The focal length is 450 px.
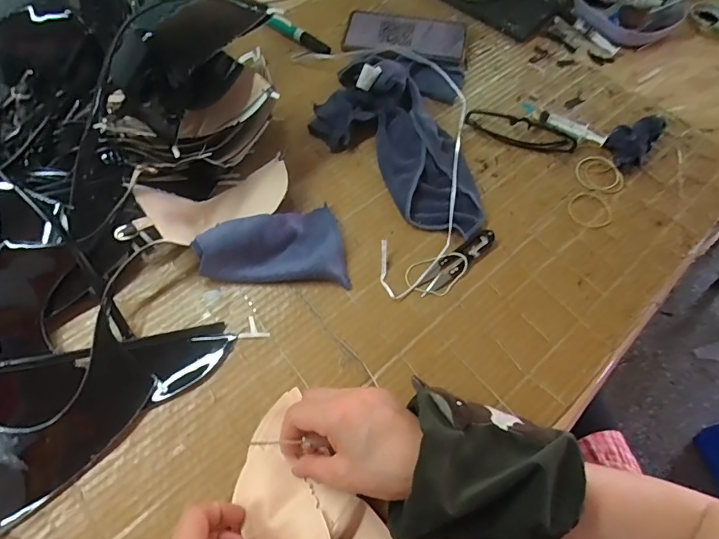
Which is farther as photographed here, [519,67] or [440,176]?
[519,67]

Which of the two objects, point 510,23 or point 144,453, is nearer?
point 144,453

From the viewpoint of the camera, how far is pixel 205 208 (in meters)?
0.475

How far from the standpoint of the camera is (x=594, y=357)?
16.95 inches

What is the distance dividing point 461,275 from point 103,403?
1.146ft

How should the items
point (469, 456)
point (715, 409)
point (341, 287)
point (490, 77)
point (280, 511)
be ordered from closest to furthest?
point (469, 456)
point (280, 511)
point (341, 287)
point (490, 77)
point (715, 409)

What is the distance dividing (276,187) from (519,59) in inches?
15.66

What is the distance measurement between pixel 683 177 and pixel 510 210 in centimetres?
23.6

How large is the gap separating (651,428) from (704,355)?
0.314 meters

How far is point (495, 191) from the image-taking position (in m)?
0.516

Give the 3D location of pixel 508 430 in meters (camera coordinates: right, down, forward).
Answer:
(0.109, 0.118, 0.328)

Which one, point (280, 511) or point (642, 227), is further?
point (642, 227)

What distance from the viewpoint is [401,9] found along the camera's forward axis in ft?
2.151

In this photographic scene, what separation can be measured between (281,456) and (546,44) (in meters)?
0.635

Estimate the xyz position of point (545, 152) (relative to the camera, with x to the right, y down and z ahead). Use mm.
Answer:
(228, -143, 547)

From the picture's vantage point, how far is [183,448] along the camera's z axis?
14.88 inches

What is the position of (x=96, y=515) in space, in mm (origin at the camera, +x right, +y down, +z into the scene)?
(-205, 192, 352)

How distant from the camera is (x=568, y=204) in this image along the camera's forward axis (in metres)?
0.507

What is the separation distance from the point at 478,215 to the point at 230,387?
31.0 centimetres

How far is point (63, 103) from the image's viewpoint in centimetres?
44.3

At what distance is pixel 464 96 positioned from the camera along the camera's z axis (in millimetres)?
575

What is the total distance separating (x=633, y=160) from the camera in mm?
532

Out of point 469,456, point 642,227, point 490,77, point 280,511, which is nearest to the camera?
point 469,456
